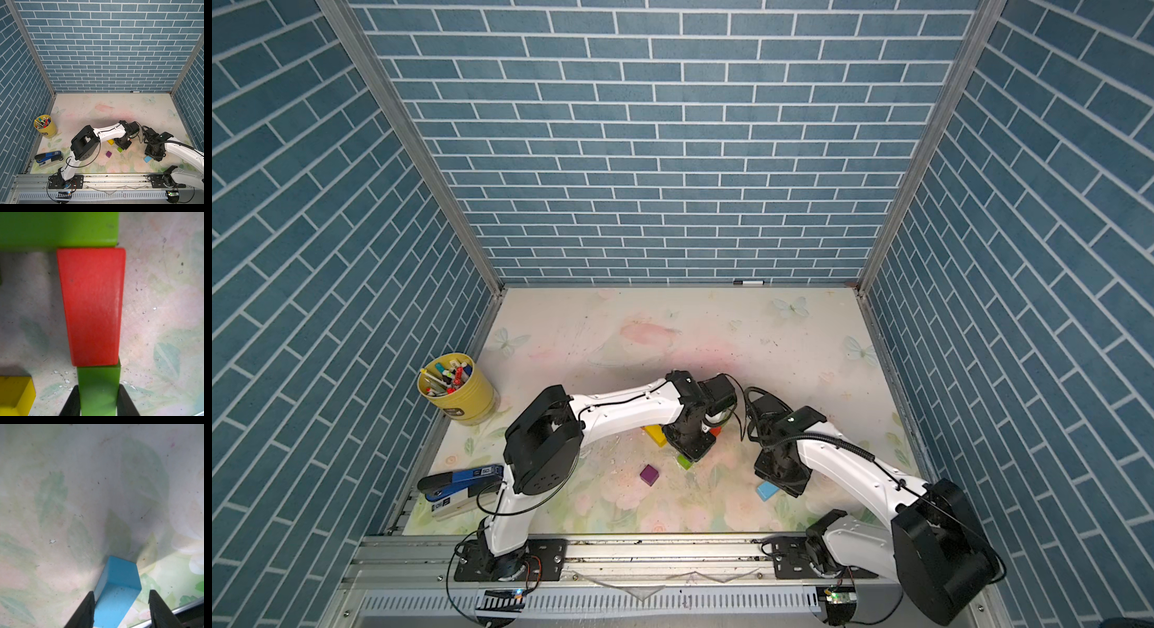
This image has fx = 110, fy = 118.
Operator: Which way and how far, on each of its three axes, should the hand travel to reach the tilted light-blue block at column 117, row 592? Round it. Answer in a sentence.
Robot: The displacement from the fingertips to the tilted light-blue block at column 117, row 592 in the end-effector frame is 0 cm left, 1 cm up and 1 cm back.
